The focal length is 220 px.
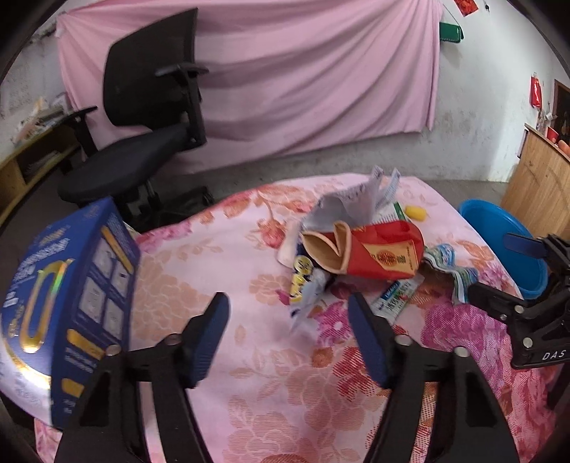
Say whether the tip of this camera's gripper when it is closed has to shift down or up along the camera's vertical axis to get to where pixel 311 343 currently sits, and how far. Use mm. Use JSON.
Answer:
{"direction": "down", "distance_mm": 29}

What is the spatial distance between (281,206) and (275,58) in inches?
31.56

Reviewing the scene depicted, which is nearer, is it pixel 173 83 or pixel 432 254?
pixel 432 254

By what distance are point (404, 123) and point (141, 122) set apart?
125.8 cm

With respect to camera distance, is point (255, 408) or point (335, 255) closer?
point (255, 408)

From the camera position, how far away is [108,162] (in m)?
0.41

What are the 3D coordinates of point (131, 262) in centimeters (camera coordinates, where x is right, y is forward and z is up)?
(-14.1, 16.4, -2.0)

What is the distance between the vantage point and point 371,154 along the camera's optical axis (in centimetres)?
110.7

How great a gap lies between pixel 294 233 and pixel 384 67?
3.382ft

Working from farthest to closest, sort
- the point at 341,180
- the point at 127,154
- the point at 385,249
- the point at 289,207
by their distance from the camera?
the point at 127,154
the point at 341,180
the point at 289,207
the point at 385,249

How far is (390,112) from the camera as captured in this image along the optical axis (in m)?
0.88

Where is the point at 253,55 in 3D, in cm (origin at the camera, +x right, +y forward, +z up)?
(-12.9, 62.4, 72.8)

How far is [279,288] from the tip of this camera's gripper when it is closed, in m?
0.02

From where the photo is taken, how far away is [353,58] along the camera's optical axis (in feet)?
2.27

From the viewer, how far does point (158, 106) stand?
0.59 m

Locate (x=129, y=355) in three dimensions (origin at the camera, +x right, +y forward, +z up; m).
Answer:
(-0.062, 0.061, -0.046)

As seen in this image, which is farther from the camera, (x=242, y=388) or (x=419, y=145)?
(x=419, y=145)

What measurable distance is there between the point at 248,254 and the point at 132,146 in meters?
0.56

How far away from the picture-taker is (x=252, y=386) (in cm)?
10.4

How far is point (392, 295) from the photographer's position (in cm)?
14.7

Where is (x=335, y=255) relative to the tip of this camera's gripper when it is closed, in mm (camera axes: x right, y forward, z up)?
(32, 6, 25)

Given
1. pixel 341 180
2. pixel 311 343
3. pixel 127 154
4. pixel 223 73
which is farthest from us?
pixel 223 73

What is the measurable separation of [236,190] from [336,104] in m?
0.67

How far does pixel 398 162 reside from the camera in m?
1.17

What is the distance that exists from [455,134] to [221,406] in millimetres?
1779

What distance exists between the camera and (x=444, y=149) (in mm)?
1135

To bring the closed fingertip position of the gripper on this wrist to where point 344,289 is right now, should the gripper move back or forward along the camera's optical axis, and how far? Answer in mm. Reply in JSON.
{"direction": "forward", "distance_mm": 24}
